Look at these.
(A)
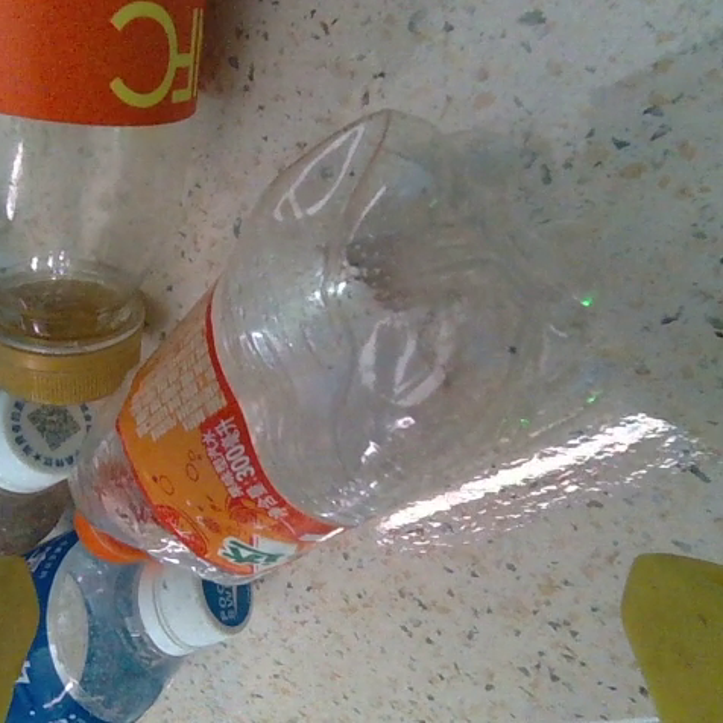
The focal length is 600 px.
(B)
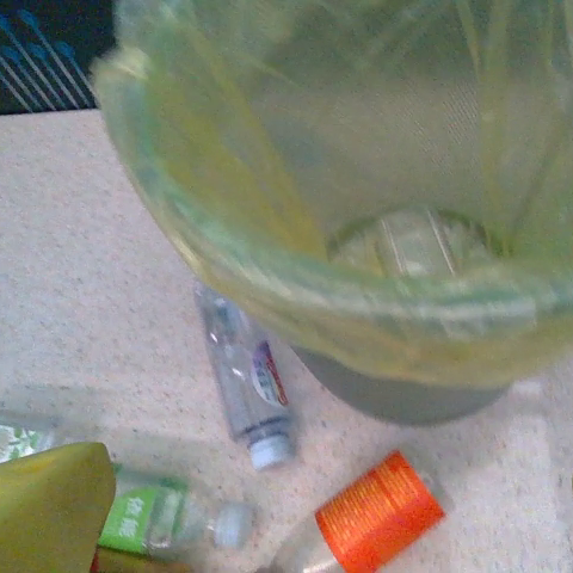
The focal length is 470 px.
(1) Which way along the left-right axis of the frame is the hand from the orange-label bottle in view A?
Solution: Right
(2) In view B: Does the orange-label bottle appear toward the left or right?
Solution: Right
